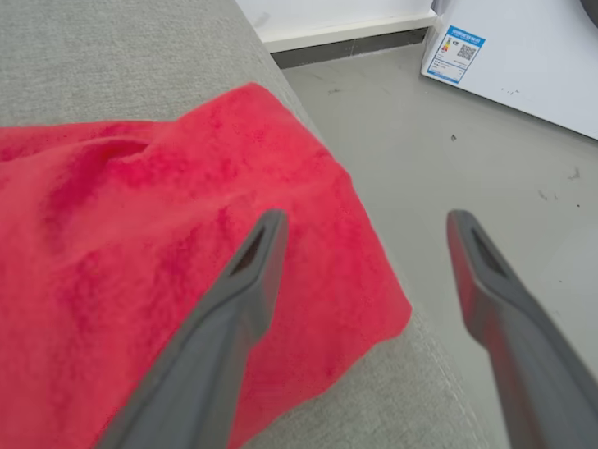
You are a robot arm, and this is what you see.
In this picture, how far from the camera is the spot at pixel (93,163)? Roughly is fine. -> about 161 millimetres
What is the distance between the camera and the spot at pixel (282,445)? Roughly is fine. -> about 140 millimetres
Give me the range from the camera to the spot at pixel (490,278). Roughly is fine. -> about 77 millimetres
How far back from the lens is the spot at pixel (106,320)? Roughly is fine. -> about 136 millimetres
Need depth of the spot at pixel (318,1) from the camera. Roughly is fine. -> about 665 millimetres
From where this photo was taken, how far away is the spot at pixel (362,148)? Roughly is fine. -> about 696 millimetres
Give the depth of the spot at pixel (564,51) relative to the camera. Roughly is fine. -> about 615 millimetres
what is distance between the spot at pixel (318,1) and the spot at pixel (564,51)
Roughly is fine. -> about 434 millimetres
